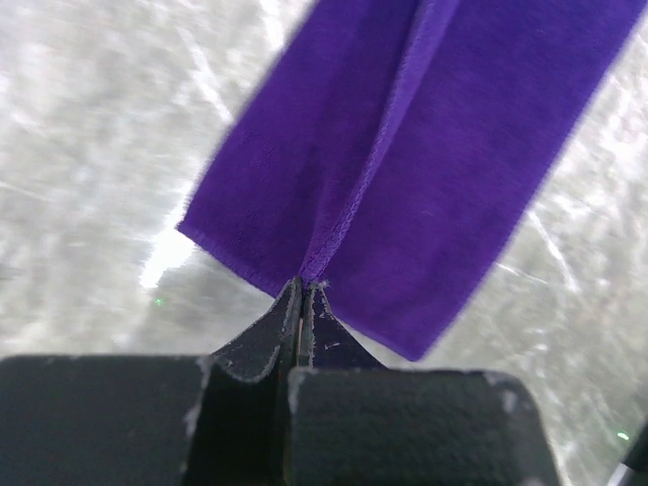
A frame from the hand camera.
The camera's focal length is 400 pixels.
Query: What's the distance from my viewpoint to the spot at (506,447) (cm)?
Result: About 3.0 centimeters.
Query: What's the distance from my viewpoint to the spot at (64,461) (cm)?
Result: About 2.9 centimeters.
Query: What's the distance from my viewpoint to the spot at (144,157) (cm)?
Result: About 21.1 centimeters.
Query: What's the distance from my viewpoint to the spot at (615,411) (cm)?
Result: About 29.5 centimeters.
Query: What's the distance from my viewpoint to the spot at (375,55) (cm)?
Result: About 22.6 centimeters.
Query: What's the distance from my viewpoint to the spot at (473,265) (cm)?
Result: About 25.5 centimeters.
